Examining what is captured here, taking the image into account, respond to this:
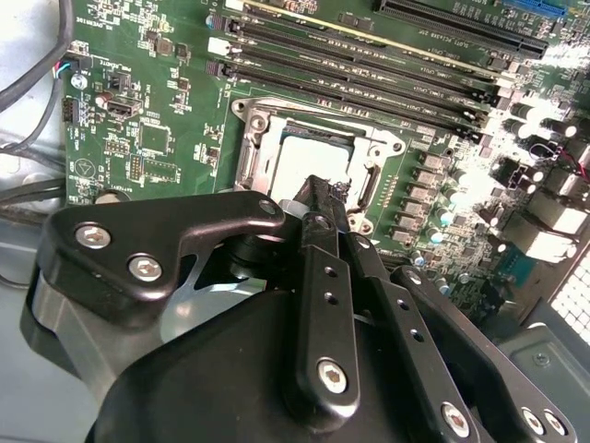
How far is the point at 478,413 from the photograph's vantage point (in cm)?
8.6

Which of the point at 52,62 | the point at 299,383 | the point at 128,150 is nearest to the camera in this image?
the point at 299,383

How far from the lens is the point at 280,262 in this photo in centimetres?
11.5

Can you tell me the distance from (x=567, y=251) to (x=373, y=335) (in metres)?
0.19

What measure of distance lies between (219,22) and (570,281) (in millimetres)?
240

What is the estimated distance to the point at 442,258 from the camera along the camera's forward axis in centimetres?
25.2

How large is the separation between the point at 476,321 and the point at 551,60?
0.595 feet

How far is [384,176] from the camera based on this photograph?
0.22m

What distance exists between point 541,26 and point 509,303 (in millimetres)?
164

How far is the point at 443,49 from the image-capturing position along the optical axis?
7.48 inches

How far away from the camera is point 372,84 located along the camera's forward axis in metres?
0.20

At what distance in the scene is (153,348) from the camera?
0.07 metres

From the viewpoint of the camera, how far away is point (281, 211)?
0.12 metres

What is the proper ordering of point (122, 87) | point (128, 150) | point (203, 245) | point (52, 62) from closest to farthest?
point (203, 245), point (52, 62), point (122, 87), point (128, 150)

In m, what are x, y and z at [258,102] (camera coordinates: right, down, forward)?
(-0.019, -0.064, 0.201)

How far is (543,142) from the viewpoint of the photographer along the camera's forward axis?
208 mm

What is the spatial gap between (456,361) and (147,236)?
0.09 m

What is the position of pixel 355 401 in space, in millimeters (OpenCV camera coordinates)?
(11, 31, 62)

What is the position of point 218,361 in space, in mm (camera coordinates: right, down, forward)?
(-14, 26, 66)

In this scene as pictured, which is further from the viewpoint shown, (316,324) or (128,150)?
(128,150)

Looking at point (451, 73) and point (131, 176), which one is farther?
point (131, 176)

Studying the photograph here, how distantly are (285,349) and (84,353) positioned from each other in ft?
0.12
